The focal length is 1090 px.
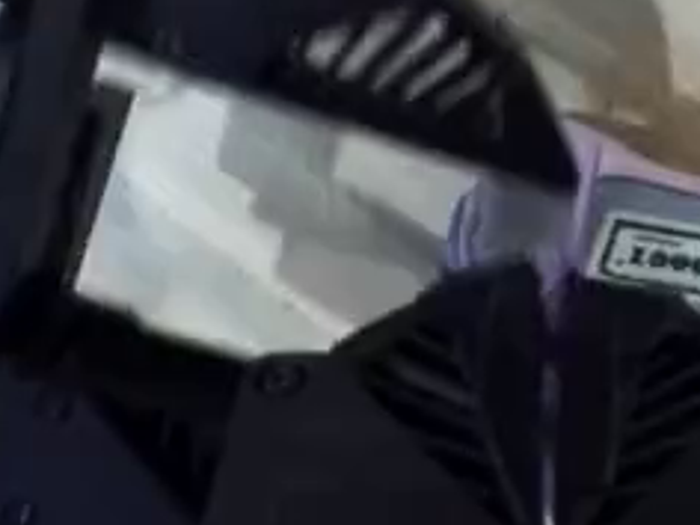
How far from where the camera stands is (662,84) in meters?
0.279

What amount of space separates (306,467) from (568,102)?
186mm

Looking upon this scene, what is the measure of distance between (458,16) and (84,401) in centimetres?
11.2

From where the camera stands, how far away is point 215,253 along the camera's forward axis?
37.7cm

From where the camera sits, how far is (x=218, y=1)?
20.1cm

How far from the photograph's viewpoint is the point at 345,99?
21.3 centimetres

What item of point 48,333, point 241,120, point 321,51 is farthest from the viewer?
point 241,120

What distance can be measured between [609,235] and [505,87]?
0.043 metres

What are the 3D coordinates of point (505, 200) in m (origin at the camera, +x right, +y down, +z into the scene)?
(0.039, -0.015, 0.266)

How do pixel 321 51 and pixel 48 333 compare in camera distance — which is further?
pixel 48 333

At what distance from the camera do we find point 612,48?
28.3 cm

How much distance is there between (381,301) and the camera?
35.0 cm

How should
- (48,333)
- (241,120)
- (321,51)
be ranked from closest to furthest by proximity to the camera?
(321,51)
(48,333)
(241,120)

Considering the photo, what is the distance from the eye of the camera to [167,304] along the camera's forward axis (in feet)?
1.298

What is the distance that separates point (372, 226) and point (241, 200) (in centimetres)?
4.8

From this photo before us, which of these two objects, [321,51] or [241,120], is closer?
[321,51]

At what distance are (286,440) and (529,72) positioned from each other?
10.5 cm

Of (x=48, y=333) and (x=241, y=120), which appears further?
(x=241, y=120)

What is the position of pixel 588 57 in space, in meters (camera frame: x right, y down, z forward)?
(0.064, -0.056, 0.287)

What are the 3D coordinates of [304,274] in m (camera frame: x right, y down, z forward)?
(-0.014, 0.004, 0.362)

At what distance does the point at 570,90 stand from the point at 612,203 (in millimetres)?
67

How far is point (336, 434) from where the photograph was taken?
139mm

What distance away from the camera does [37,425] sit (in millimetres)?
244
